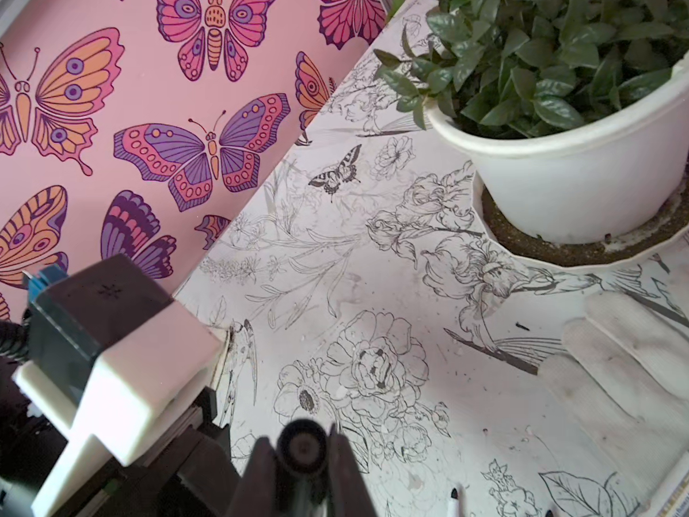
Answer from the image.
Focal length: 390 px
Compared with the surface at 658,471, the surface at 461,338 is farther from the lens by 3.8 inches.
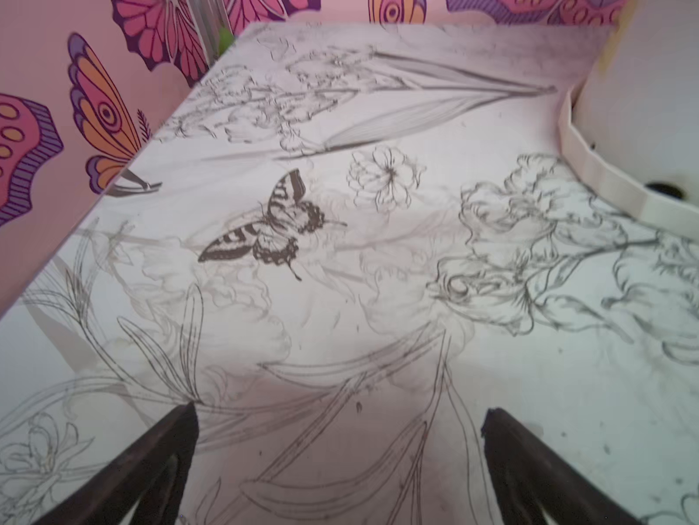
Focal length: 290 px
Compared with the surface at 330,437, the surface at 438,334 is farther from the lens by 0.9 inches.
